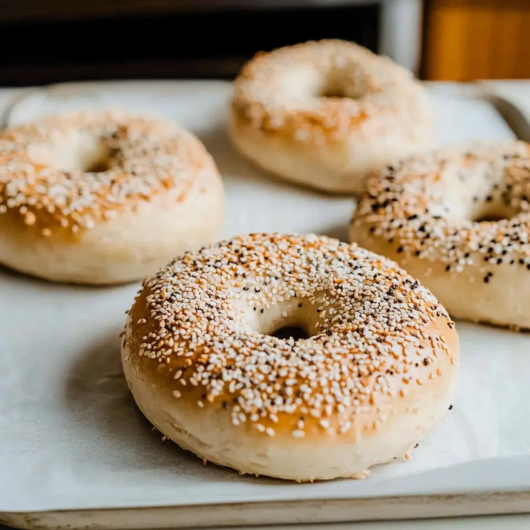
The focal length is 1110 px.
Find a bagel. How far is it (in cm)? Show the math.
Pixel: (291, 379)
Edges: (124, 342), (455, 371)
Size in the image = √((455 − 124)² + (371 − 342)²) = 332 px
Physical size ≈ 10.8 cm
Depth = focal length × physical size / size in the image = 1110 × 10.8 / 332 = 36.1 cm
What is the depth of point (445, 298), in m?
0.42
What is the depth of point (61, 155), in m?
0.48
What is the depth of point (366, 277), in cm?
39.3
